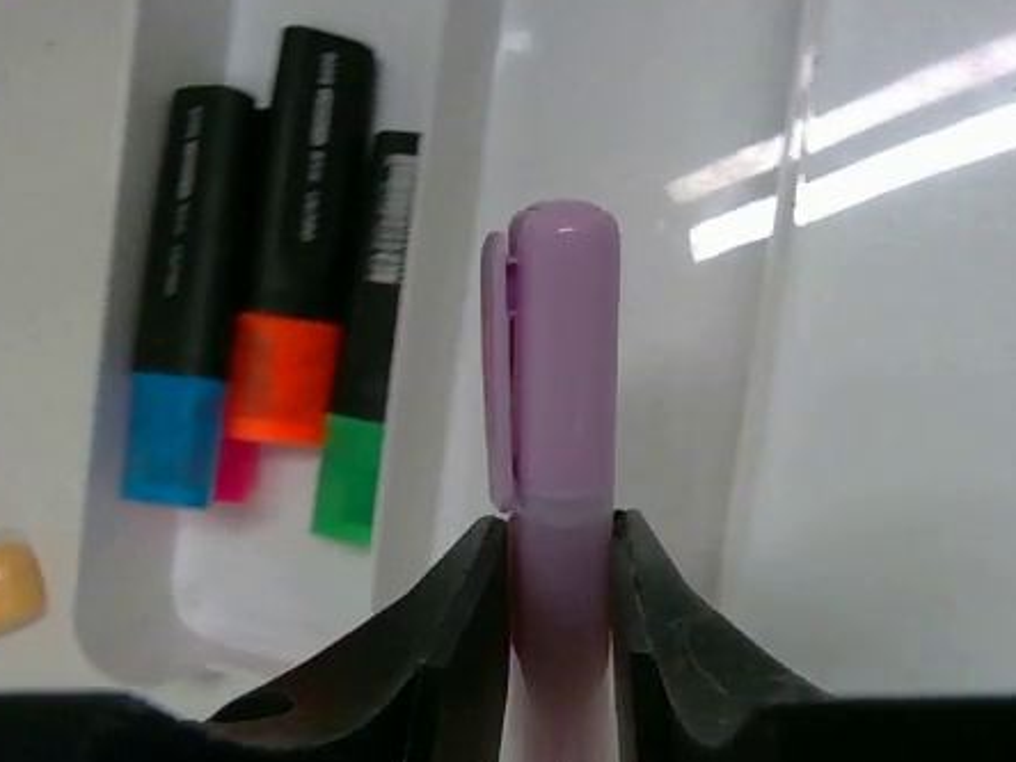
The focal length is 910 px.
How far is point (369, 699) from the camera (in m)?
0.076
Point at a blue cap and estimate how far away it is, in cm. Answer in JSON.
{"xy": [175, 422], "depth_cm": 22.0}
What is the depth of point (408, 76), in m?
0.234
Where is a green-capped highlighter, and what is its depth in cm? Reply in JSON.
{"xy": [344, 513], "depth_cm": 22.9}
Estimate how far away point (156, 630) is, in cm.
25.9
